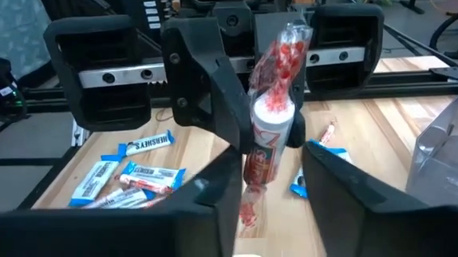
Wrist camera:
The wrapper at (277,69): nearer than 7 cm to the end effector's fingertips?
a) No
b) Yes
b
